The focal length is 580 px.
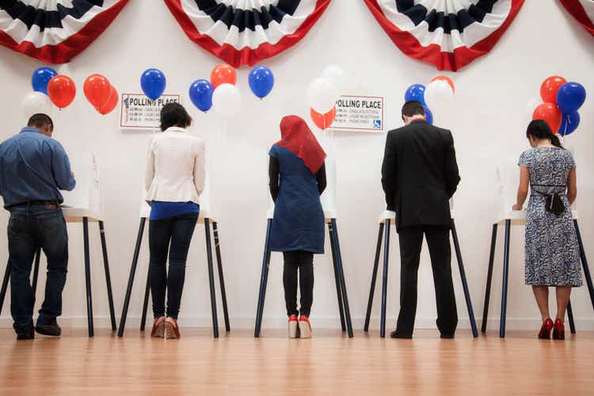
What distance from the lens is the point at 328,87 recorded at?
372 centimetres

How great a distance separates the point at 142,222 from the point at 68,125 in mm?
1156

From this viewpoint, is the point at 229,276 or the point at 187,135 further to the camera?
the point at 229,276

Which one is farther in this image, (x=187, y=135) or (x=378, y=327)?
(x=378, y=327)

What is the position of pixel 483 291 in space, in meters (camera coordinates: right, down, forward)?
(1.39, 0.70, 4.29)

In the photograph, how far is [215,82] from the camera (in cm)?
399

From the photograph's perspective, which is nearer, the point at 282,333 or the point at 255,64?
the point at 282,333

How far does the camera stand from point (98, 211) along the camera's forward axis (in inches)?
146

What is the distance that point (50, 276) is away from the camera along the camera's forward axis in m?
3.22

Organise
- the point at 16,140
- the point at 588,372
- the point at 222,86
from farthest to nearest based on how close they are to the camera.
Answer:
1. the point at 222,86
2. the point at 16,140
3. the point at 588,372

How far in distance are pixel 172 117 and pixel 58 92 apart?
1.08 metres

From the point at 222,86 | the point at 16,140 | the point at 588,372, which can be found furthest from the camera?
the point at 222,86

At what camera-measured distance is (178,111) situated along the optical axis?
322cm

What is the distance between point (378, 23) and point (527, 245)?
6.81 feet

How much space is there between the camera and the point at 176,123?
3232 mm

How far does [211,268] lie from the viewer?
11.5 ft

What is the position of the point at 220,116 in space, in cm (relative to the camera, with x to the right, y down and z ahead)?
(-58, -62, 439)

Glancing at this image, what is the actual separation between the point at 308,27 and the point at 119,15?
1.46 metres

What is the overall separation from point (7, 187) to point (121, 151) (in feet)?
4.07

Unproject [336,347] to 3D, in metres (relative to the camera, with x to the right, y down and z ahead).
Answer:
(0.17, 0.65, 2.50)

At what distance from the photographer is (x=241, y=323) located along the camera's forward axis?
4.15 metres

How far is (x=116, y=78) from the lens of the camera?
4.39 m

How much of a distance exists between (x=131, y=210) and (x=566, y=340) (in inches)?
119
